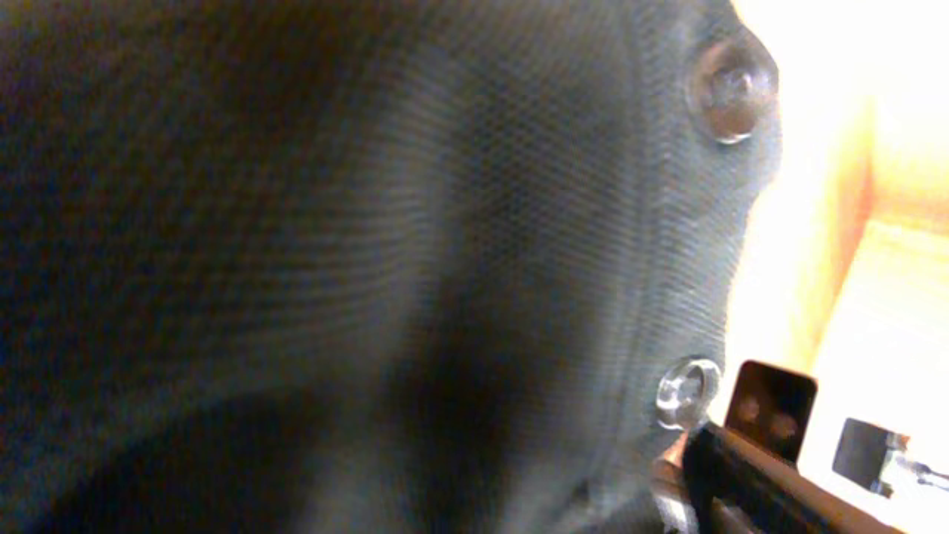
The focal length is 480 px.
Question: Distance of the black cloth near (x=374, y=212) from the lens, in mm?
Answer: 76 mm

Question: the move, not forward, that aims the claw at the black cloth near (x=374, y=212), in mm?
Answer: 15 mm left; 47 mm up

